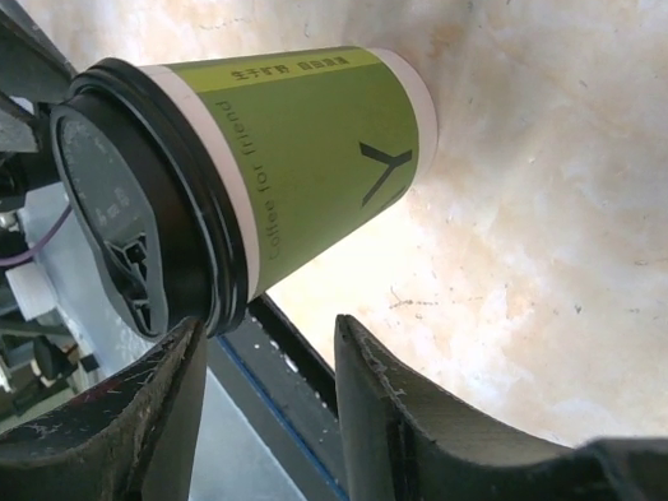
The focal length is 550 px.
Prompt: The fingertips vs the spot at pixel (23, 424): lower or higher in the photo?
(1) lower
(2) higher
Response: 2

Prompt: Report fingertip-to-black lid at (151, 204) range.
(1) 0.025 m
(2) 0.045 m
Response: 2

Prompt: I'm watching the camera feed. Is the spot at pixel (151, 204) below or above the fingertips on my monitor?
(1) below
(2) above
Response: 2

